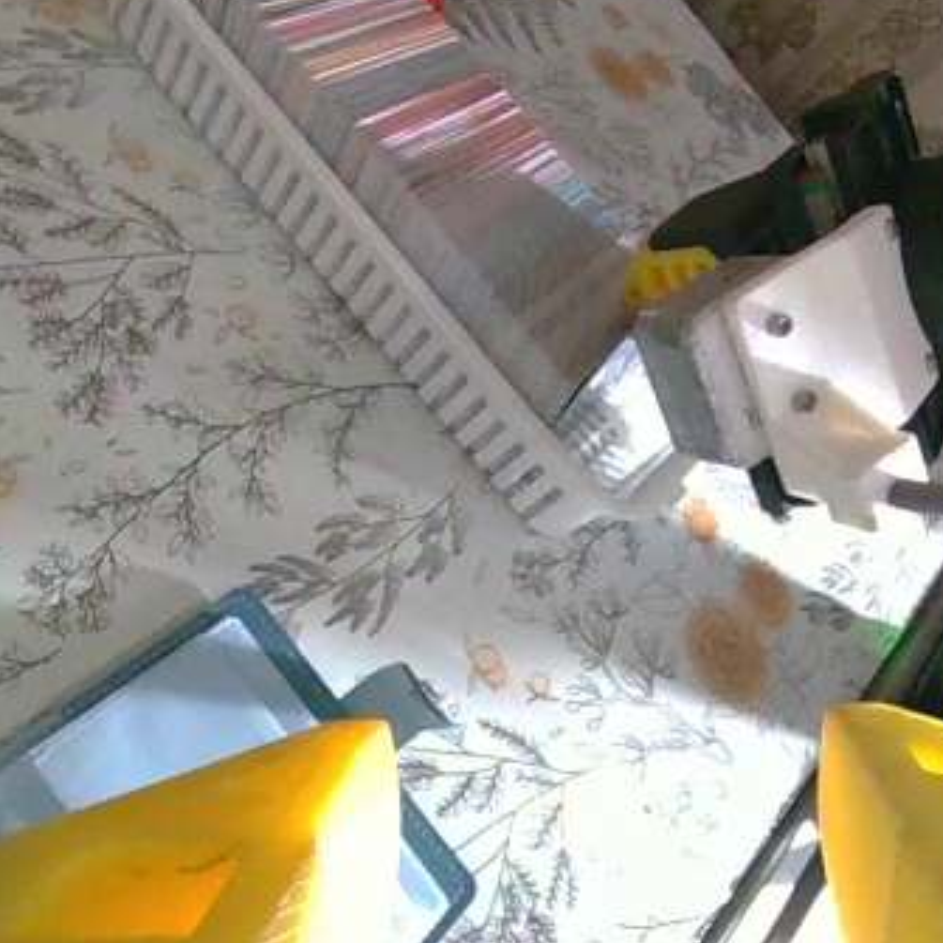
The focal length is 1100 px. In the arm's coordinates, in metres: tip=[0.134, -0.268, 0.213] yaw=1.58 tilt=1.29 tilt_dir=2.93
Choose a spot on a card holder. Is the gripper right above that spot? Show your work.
Card holder: at (105, 758)
Going straight down, the gripper lands: below the image
Gap right in the image ≈ -0.001 m
Gap up in the image ≈ 0.066 m
Image right, in the arm's axes = (cos(yaw), sin(yaw)) = (cos(1.58), sin(1.58)) = (-0.009, 1.000)
Image up, in the arm's axes = (-sin(yaw), cos(yaw)) = (-1.000, -0.009)
Move = gap right * image right + gap up * image up = -0.001 * (-0.009, 1.000) + 0.066 * (-1.000, -0.009) = (-0.066, -0.002) m
Target = tip + move = (0.134, -0.268) + (-0.066, -0.002) = (0.068, -0.270) m
Distance to move = sqrt((-0.066)^2 + (-0.002)^2) = 0.066 m
Lined up (within 0.02 m)? 0.066 >= 0.02, so no
